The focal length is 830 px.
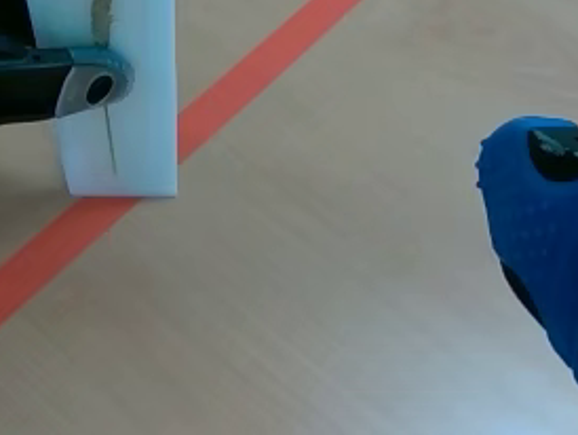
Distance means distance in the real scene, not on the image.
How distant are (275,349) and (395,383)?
46mm

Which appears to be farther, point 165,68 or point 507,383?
point 507,383

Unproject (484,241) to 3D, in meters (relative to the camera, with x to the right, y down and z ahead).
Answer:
(0.081, 0.009, 0.356)

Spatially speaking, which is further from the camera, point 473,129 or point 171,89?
point 473,129

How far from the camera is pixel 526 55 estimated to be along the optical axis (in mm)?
412

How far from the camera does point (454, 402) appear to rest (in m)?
0.318

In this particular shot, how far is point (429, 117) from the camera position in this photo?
15.28 inches

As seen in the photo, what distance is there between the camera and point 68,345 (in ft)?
1.038

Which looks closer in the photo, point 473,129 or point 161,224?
point 161,224

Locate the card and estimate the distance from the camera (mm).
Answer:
[144, 26], 275 mm

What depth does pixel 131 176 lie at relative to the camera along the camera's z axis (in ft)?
1.117

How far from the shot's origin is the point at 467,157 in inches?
14.84

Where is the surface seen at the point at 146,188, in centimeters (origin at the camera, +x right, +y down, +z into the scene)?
(-6.0, -1.2, 34.7)

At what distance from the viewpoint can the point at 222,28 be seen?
1.341 ft

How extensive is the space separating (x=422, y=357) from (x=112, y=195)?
143mm

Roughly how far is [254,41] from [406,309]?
0.508 ft

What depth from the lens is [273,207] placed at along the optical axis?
35.5cm

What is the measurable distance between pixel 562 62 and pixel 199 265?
0.687 feet
